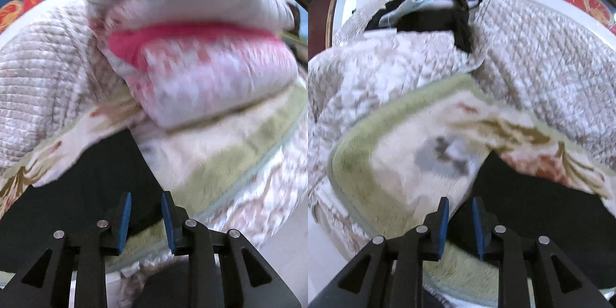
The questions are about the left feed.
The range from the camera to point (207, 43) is 157 mm.
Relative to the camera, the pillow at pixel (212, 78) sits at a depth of 166 mm.
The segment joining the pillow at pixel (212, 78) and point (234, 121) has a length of 94 mm.
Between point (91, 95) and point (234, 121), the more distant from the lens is point (91, 95).
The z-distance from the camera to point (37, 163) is 333 mm.
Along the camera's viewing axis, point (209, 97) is 180 mm out.
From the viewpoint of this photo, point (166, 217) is 90 mm away.
